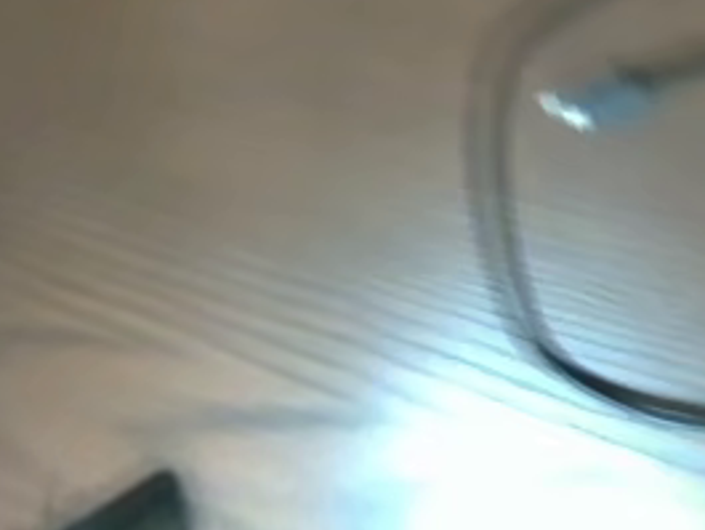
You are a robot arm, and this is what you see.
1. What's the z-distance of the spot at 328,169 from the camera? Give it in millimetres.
328mm.
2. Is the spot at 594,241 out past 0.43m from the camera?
No.
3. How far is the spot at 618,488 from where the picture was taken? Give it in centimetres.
29.3cm.
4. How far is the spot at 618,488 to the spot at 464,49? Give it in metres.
0.163m.
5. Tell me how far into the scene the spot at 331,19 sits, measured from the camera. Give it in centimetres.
32.1cm.
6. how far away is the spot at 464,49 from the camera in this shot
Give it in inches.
11.8in.
